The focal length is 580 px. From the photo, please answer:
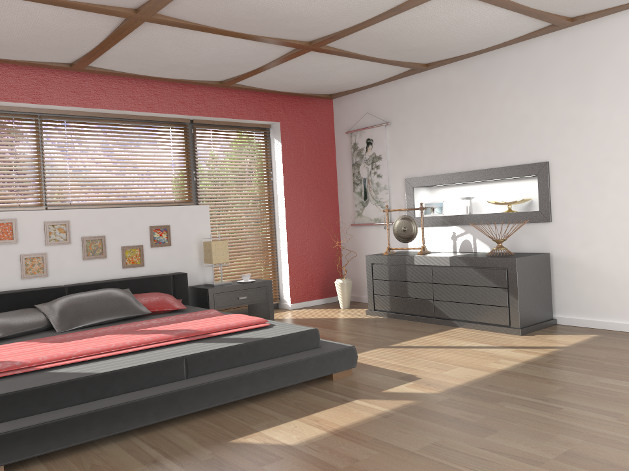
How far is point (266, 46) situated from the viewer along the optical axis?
450 centimetres

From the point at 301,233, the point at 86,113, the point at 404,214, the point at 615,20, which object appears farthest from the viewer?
the point at 301,233

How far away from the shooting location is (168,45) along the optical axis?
4.27 meters

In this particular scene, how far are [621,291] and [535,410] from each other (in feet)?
6.92

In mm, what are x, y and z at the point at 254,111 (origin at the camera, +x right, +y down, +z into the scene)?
(-652, -1339, 6211)

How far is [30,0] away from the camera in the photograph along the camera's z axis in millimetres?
3349

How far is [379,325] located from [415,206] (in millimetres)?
1447

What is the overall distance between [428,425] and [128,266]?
340 cm

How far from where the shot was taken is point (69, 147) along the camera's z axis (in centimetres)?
525

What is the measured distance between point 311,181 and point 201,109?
5.11 feet

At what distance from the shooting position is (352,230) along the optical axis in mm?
6790

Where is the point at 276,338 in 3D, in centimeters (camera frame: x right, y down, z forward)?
(-23, 61, 345)

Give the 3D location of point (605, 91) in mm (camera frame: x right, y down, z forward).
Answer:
(2243, -1109, 4442)

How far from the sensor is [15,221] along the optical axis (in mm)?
4644

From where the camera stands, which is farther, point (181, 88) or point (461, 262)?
point (181, 88)

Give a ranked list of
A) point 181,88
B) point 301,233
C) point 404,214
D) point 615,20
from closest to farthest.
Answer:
point 615,20
point 181,88
point 404,214
point 301,233

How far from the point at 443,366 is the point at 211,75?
10.7 ft

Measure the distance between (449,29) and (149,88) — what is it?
2.86m

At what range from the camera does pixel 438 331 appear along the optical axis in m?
4.82

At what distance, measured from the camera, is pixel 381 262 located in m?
5.65

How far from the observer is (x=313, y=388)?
3416mm

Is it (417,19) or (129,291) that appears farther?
(129,291)
